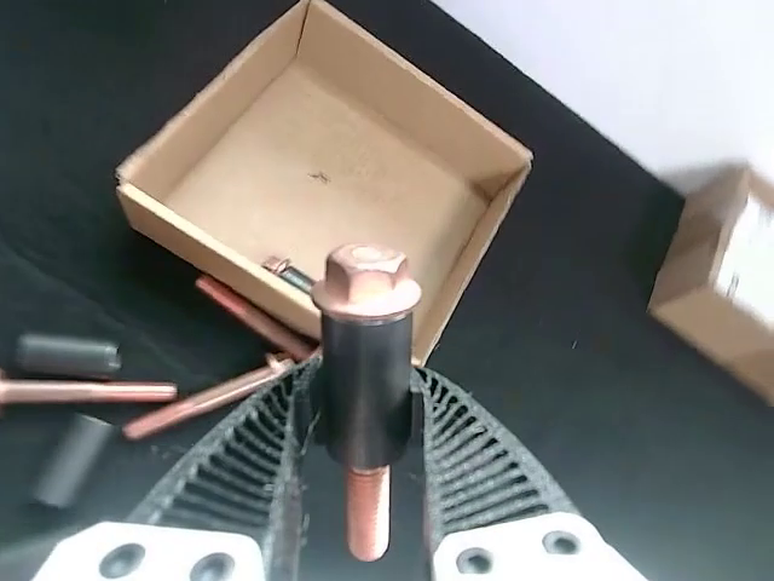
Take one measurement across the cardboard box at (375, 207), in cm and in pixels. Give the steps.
Real size ≈ 16.6 cm
Opposite edges: (197, 95), (474, 269)
Size in pixels = sqrt((474 - 197)^2 + (269 - 95)^2) = 327 px
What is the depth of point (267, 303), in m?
0.258
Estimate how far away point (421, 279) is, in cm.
31.8
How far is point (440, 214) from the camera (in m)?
0.338
